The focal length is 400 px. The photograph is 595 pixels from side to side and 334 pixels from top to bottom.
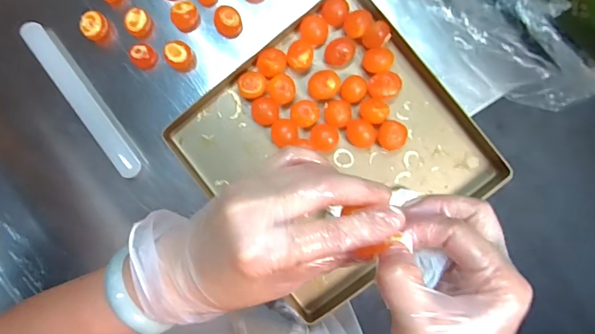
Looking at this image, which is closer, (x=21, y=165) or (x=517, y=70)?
(x=517, y=70)

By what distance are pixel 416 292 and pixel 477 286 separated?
1.27 inches

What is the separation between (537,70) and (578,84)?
0.040m

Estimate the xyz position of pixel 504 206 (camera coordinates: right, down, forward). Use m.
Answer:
(0.795, 0.154, 1.642)

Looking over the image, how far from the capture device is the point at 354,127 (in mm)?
460

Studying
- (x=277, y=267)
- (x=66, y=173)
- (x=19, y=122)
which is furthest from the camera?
(x=66, y=173)

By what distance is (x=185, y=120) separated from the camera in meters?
0.464

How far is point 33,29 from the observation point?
451mm

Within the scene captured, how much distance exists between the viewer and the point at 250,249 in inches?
7.26

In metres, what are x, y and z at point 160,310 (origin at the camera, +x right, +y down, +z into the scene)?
(-0.081, 0.084, 0.226)

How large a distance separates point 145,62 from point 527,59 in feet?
1.368

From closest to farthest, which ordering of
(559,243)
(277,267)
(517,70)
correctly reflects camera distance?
(277,267)
(517,70)
(559,243)

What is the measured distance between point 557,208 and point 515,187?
0.150m

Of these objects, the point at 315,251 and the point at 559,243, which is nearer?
the point at 315,251

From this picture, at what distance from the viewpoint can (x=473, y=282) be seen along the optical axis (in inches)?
8.24

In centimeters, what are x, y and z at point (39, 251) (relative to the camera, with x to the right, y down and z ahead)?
(-44.5, 14.6, 64.3)

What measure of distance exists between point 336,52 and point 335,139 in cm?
9.8

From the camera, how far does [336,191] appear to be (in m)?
0.198

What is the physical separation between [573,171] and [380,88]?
47.96 inches

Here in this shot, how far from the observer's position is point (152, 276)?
0.224 metres

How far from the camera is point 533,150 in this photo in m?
1.427

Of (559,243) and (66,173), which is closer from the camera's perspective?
(66,173)

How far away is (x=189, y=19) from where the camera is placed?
1.511 ft
